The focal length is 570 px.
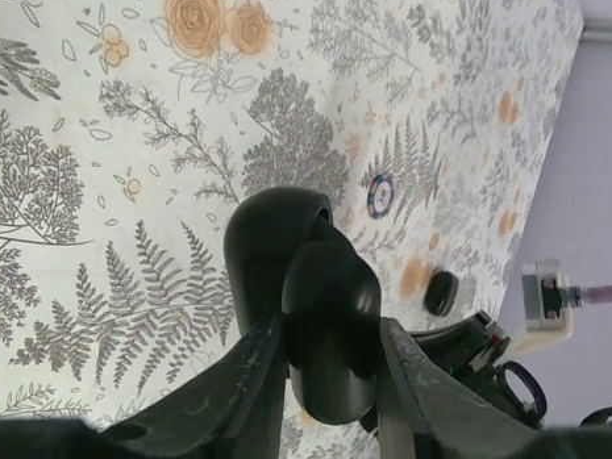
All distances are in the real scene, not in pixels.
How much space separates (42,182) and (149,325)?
0.104m

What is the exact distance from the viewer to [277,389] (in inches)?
4.49

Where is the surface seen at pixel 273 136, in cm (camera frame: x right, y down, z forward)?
(-2.0, -5.9, 36.7)

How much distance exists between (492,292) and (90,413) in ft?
2.190

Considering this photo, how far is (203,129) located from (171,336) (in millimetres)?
121

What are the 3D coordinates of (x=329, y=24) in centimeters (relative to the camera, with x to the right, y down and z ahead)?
(1.7, -13.8, 38.7)

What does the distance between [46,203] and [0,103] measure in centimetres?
4.6

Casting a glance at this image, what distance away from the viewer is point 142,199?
29.7 cm

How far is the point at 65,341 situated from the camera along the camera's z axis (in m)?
0.279

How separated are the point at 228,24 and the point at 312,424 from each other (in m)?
0.334

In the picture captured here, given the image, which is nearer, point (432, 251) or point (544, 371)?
point (432, 251)

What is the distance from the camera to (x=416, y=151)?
53.2 cm

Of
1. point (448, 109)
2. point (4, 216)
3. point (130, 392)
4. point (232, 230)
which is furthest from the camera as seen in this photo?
point (448, 109)

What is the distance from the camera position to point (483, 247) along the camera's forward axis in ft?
2.465

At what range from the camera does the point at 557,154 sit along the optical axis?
0.908 meters

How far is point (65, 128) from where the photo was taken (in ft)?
0.842

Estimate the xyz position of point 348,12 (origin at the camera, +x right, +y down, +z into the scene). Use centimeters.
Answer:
(3.0, -15.1, 40.0)

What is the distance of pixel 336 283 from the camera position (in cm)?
12.3

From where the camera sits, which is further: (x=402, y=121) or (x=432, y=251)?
(x=432, y=251)

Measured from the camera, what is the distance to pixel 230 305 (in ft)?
1.213

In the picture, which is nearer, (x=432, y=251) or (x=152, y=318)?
(x=152, y=318)

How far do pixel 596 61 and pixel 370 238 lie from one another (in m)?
0.642

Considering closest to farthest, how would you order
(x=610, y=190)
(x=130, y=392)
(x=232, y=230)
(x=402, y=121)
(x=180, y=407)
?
(x=180, y=407), (x=232, y=230), (x=130, y=392), (x=402, y=121), (x=610, y=190)
